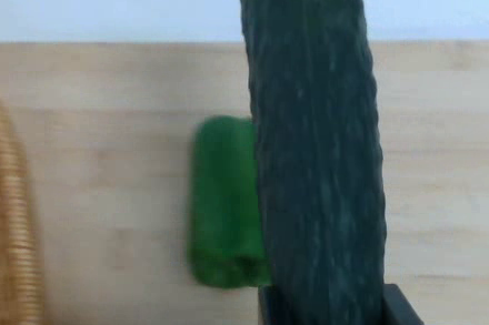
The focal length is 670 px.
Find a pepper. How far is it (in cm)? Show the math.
Location: (225, 204)
Edges: (212, 116), (230, 288)
Apparent span = √((230 - 212)² + (288 - 116)²) = 173 px
Physical span ≈ 8.4 cm
Distance = focal length × physical span / apparent span = 670 × 8.4 / 173 = 32.5 cm
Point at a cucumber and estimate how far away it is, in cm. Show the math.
Location: (317, 182)
Edges: (258, 208), (384, 198)
Apparent span = √((384 - 258)² + (208 - 198)²) = 126 px
Physical span ≈ 3.4 cm
Distance = focal length × physical span / apparent span = 670 × 3.4 / 126 = 18.1 cm
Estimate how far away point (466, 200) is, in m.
0.355
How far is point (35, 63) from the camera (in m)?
0.403
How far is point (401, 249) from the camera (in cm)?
34.9
